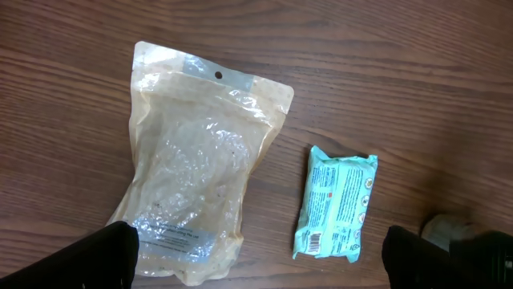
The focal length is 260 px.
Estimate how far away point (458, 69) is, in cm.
31.3
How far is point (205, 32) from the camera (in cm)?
27.3
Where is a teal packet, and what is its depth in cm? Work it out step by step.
Location: (336, 204)
Opposite edges: (325, 257), (344, 157)
Apparent size = √((344 − 325)² + (257 − 157)²) = 102 px
True size ≈ 11.7 cm
Depth = focal length × true size ÷ apparent size = 260 × 11.7 ÷ 102 = 29.8 cm
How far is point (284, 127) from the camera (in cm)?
29.2
